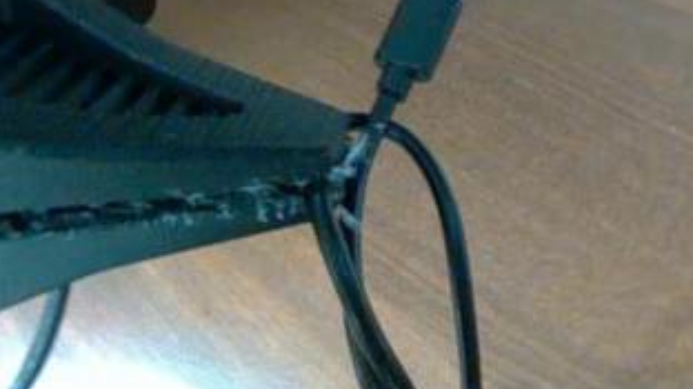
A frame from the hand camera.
Prompt: Give the depth of the spot at pixel (494, 290) relative to the camera.
A: 102.8 cm B: 66.7 cm C: 43.3 cm
Response: C

Prompt: Give the depth of the spot at pixel (565, 345) relative to the camera.
A: 39.7 cm B: 22.5 cm
Response: A

Prompt: Give the depth of the spot at pixel (496, 212) relative to the camera.
A: 45.6 cm B: 22.7 cm
Response: A

Prompt: Give the depth of the spot at pixel (583, 136) relative to the camera.
A: 29.5 cm B: 45.0 cm C: 12.7 cm D: 19.4 cm
Response: B

Prompt: Give the depth of the spot at pixel (543, 374) relative to the camera.
A: 39.7 cm B: 75.9 cm
Response: A

Prompt: Give the depth of the spot at pixel (367, 263) relative to the camera.
A: 48.4 cm B: 26.6 cm C: 87.9 cm
Response: A

Prompt: Compute the depth of the spot at pixel (500, 72) in camera coordinates.
A: 26.4 cm B: 50.4 cm C: 7.3 cm D: 13.9 cm
Response: B

Prompt: Distance of the spot at pixel (583, 136) relative to the spot at pixel (367, 263)?
A: 23.7 cm B: 11.3 cm C: 16.4 cm
Response: C

